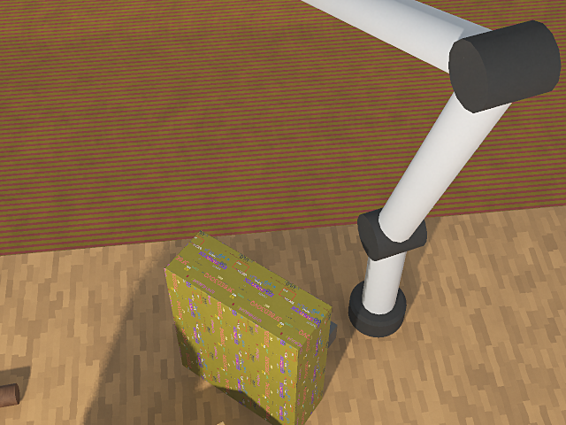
From where the picture was taken, the spot at pixel column 388, row 240 is about 86.2cm away.
The direct distance between the spot at pixel column 500, row 302 and the box near column 248, row 330 works out to 40.1cm.
Measured in 3D, the distance from the spot at pixel column 256, row 359 to the spot at pixel column 77, row 297 is 31.9cm.
The depth of the box near column 248, row 330 is 79.8cm.
The nearer to the camera, of the spot at pixel column 290, row 359 and the spot at pixel column 77, row 297, is the spot at pixel column 290, row 359.
The distance separating the spot at pixel column 442, row 84 and the spot at pixel column 290, row 359 is roughly 190.8cm.
